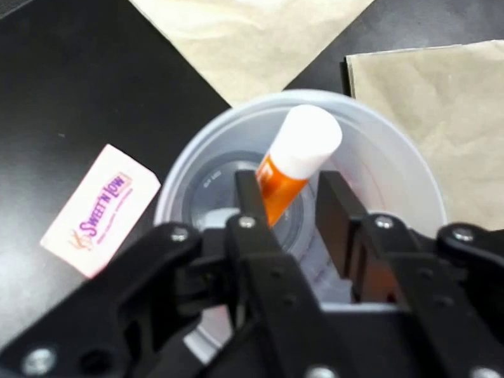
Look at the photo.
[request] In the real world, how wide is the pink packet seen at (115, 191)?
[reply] 1.4 inches.
